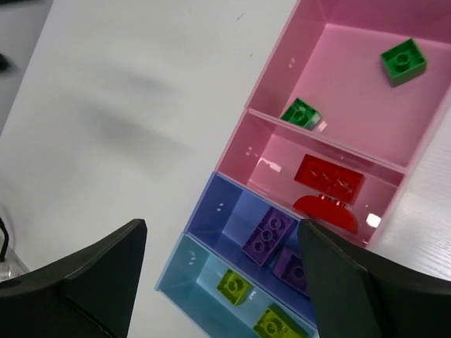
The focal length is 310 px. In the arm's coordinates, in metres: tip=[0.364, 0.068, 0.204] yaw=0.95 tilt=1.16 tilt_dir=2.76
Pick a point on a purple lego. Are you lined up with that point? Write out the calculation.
Purple lego: pixel (276, 225)
Where the gripper would land if lowered vertically: (320, 242)
Offset right in the image ≈ -0.043 m
Offset up in the image ≈ 0.021 m
Image right, in the arm's axes = (cos(yaw), sin(yaw)) = (cos(0.95), sin(0.95)) = (0.582, 0.813)
Image up, in the arm's axes = (-sin(yaw), cos(yaw)) = (-0.813, 0.582)
Move = offset right × image right + offset up × image up = -0.043 × (0.582, 0.813) + 0.021 × (-0.813, 0.582) = (-0.042, -0.023) m
Goal = tip + move = (0.364, 0.068) + (-0.042, -0.023) = (0.322, 0.045) m
Distance to move = √((-0.042)² + (-0.023)²) = 0.048 m
Lined up (within 0.02 m)? 0.048 ≥ 0.02, so no
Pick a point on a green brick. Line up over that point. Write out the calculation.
Green brick: pixel (234, 287)
Where the gripper would land if lowered vertically: (320, 242)
Offset right in the image ≈ -0.098 m
Offset up in the image ≈ -0.048 m
Image right, in the arm's axes = (cos(yaw), sin(yaw)) = (cos(0.95), sin(0.95)) = (0.582, 0.813)
Image up, in the arm's axes = (-sin(yaw), cos(yaw)) = (-0.813, 0.582)
Move = offset right × image right + offset up × image up = -0.098 × (0.582, 0.813) + (-0.048) × (-0.813, 0.582) = (-0.018, -0.108) m
Goal = tip + move = (0.364, 0.068) + (-0.018, -0.108) = (0.346, -0.040) m
Distance to move = √((-0.018)² + (-0.108)²) = 0.109 m
Lined up already (within 0.02 m)? 0.109 ≥ 0.02, so no
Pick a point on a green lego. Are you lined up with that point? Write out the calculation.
Green lego: pixel (404, 61)
Where the gripper would land if lowered vertically: (320, 242)
Offset right in the image ≈ 0.104 m
Offset up in the image ≈ 0.176 m
Image right, in the arm's axes = (cos(yaw), sin(yaw)) = (cos(0.95), sin(0.95)) = (0.582, 0.813)
Image up, in the arm's axes = (-sin(yaw), cos(yaw)) = (-0.813, 0.582)
Move = offset right × image right + offset up × image up = 0.104 × (0.582, 0.813) + 0.176 × (-0.813, 0.582) = (-0.083, 0.187) m
Goal = tip + move = (0.364, 0.068) + (-0.083, 0.187) = (0.281, 0.255) m
Distance to move = √((-0.083)² + 0.187²) = 0.205 m
Lined up (within 0.02 m)? 0.205 ≥ 0.02, so no
